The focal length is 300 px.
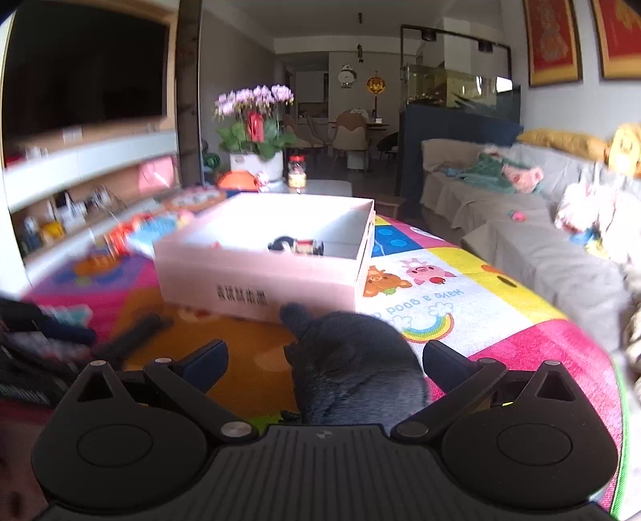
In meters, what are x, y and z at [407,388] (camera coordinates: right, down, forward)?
(0.031, 0.044, 0.102)

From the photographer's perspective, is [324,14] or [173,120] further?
[324,14]

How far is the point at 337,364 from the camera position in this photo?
110 millimetres

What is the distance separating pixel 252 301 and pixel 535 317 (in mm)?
265

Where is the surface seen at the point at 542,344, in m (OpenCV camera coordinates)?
(0.186, 0.063, 0.200)

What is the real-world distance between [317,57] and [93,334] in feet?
19.354

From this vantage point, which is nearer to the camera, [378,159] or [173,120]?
[173,120]

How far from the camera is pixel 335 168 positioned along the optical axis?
410.5cm

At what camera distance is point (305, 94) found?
5007 mm

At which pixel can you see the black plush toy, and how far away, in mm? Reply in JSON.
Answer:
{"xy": [357, 385], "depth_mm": 103}

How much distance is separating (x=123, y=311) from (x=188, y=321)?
0.083m

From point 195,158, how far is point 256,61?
2.460 meters

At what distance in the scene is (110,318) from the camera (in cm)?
24.7

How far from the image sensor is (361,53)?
159.82 inches

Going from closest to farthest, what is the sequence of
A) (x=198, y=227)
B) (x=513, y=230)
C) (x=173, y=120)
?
1. (x=198, y=227)
2. (x=513, y=230)
3. (x=173, y=120)

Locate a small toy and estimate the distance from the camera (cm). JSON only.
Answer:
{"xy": [295, 245], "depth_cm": 34.9}

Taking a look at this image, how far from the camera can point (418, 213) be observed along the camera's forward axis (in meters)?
2.100

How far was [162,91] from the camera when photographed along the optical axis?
192.9cm

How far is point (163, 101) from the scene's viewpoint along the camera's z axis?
1.988m
